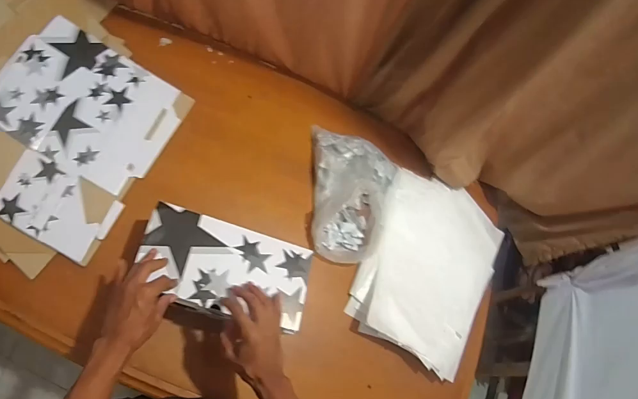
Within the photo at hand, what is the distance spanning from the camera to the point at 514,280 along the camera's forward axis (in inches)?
68.72

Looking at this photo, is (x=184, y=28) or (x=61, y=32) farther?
(x=184, y=28)

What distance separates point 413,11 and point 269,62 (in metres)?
0.373

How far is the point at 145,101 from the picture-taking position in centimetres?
71.6

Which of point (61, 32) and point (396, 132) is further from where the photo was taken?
point (396, 132)

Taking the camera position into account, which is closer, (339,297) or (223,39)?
(339,297)

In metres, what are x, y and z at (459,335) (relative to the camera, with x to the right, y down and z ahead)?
(0.332, 0.292, 0.821)

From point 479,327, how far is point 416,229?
295 mm

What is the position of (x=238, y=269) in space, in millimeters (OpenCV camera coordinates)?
(-125, 111, 607)

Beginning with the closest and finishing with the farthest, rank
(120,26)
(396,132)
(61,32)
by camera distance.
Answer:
(61,32) < (120,26) < (396,132)

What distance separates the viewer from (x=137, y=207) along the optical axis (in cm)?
67.0

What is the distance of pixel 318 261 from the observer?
2.539ft

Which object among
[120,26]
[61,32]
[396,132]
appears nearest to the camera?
[61,32]

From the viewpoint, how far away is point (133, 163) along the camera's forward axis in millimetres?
681

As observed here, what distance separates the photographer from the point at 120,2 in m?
0.786

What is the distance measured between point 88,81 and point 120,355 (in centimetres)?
53.5

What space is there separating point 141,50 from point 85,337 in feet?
2.017

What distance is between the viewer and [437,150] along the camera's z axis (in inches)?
34.71

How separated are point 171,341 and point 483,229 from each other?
0.798 meters

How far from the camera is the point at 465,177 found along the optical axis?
0.981 metres

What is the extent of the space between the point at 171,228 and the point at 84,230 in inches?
7.04

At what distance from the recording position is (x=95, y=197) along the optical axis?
0.630 m

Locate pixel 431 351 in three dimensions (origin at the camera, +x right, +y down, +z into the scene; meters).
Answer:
(0.254, 0.309, 0.772)
